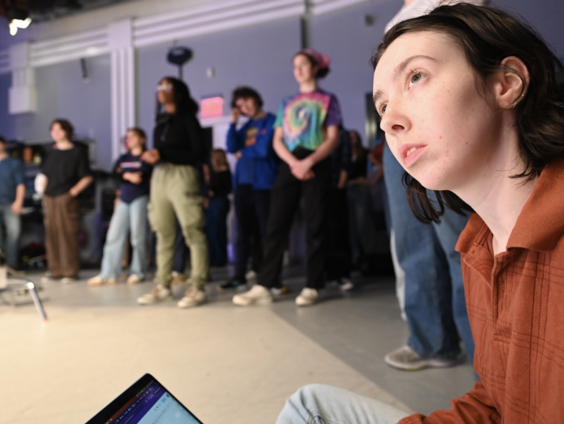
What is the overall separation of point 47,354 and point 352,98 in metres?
4.45

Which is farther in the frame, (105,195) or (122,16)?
(122,16)

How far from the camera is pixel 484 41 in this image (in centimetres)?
56

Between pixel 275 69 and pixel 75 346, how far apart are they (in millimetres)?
4662

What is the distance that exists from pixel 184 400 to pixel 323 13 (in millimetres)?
5330

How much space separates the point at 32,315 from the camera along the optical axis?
256 cm

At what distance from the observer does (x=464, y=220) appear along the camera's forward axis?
1.33 metres

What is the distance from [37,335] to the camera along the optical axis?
2.12 m

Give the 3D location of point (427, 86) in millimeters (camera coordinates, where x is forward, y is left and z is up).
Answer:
(550, -176, 152)

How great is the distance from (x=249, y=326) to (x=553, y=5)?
3377 millimetres

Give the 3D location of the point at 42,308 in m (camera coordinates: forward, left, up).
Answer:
(2.43, 1.30, -0.52)

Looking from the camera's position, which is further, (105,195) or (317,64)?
(105,195)

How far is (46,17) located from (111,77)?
6.13ft

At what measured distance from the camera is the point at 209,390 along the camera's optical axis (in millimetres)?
1422

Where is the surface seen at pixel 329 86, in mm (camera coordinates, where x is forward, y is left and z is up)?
(5529, -581, 1535)

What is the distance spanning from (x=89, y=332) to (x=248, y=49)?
4.80m

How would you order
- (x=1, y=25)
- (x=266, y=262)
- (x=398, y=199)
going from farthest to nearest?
(x=1, y=25), (x=266, y=262), (x=398, y=199)

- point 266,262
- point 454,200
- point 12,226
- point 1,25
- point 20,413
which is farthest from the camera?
point 1,25

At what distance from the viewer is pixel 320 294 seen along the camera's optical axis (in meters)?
3.09

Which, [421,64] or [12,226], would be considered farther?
[12,226]

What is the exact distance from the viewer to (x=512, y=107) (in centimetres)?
55

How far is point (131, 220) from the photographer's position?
388 centimetres

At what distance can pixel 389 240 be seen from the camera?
3793 mm
